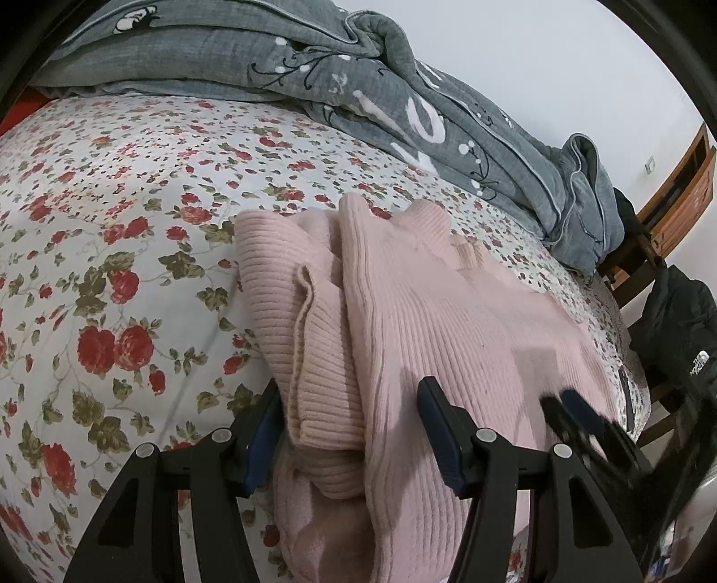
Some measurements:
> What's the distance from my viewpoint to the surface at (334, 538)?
I'd estimate 78 mm.
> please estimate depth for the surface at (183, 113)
I'd estimate 236 mm.
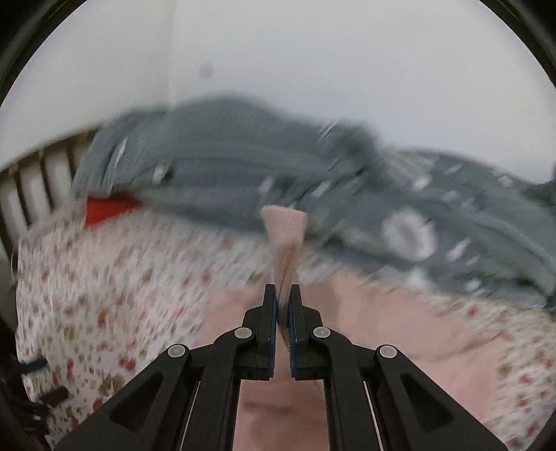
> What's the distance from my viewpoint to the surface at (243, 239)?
I'd estimate 445 mm.
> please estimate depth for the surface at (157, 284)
I'd estimate 311 mm.
